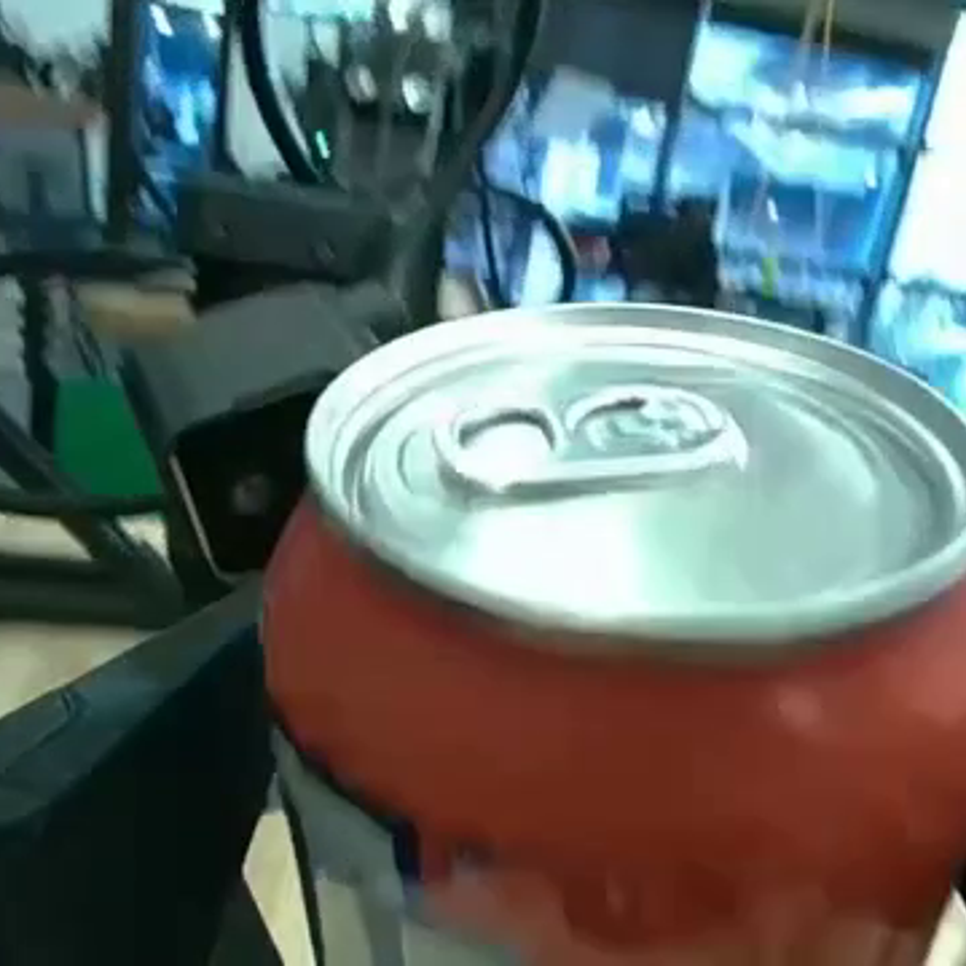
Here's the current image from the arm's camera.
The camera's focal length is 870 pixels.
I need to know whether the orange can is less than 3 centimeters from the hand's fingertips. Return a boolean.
False
